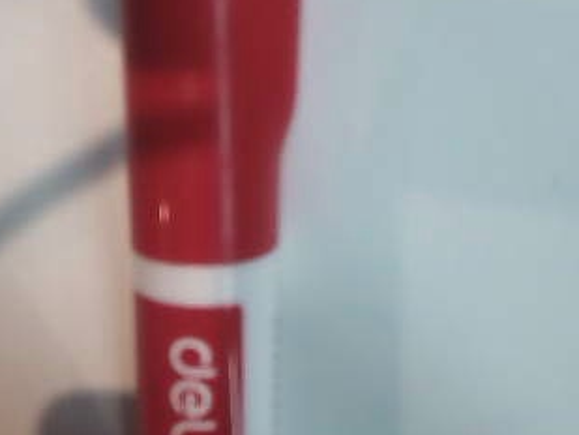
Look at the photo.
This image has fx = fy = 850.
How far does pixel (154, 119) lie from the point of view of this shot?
7.7 centimeters

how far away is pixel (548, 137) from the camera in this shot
8.8 centimeters

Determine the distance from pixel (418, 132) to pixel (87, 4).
3.7 centimeters

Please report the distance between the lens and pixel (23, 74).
9.3 centimeters

